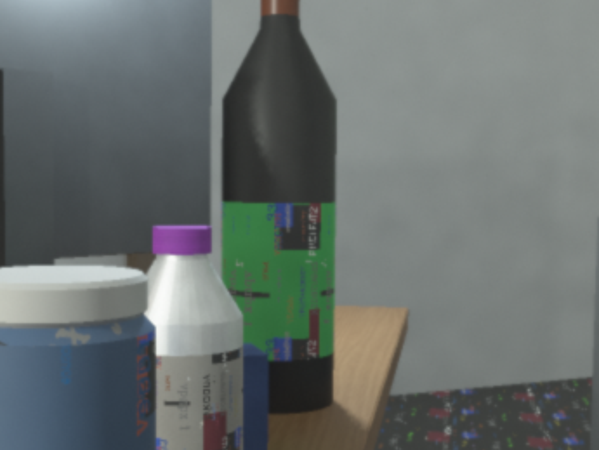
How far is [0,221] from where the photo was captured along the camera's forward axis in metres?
0.93

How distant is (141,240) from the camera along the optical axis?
1.07 meters

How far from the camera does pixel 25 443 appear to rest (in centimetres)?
30.2

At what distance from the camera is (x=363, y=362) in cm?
88.2

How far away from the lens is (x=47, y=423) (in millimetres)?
302

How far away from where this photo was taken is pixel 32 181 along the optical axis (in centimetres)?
94.4

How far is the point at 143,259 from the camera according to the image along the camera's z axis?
9.602 feet

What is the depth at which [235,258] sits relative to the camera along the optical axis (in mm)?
690
